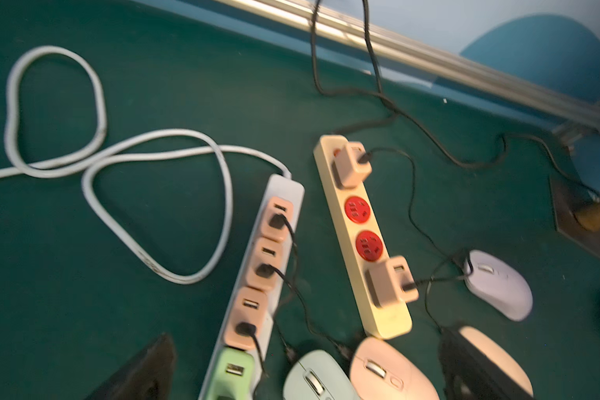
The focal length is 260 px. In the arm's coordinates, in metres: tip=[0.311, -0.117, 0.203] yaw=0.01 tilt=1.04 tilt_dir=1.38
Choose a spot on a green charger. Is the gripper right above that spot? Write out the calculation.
Green charger: at (231, 374)
Going straight down, the gripper lands at: (253, 343)
Offset right in the image ≈ -0.013 m
Offset up in the image ≈ -0.018 m
Image right, in the arm's axes = (cos(yaw), sin(yaw)) = (cos(0.01), sin(0.01)) = (1.000, 0.010)
Image up, in the arm's axes = (-sin(yaw), cos(yaw)) = (-0.010, 1.000)
Move = offset right × image right + offset up × image up = -0.013 × (1.000, 0.010) + (-0.018) × (-0.010, 1.000) = (-0.013, -0.018) m
New position = tip + move = (0.311, -0.117) + (-0.013, -0.018) = (0.298, -0.135) m
Length of the move = √((-0.013)² + (-0.018)²) = 0.022 m
Lined up (within 0.02 m)? 0.022 ≥ 0.02, so no
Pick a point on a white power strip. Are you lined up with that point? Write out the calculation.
White power strip: at (283, 188)
Going straight down, the gripper lands at: (253, 343)
Offset right in the image ≈ 0.027 m
Offset up in the image ≈ 0.149 m
Image right, in the arm's axes = (cos(yaw), sin(yaw)) = (cos(0.01), sin(0.01)) = (1.000, 0.010)
Image up, in the arm's axes = (-sin(yaw), cos(yaw)) = (-0.010, 1.000)
Move = offset right × image right + offset up × image up = 0.027 × (1.000, 0.010) + 0.149 × (-0.010, 1.000) = (0.026, 0.149) m
New position = tip + move = (0.311, -0.117) + (0.026, 0.149) = (0.337, 0.032) m
Length of the move = √(0.026² + 0.149²) = 0.151 m
Lined up (within 0.02 m)? 0.151 ≥ 0.02, so no
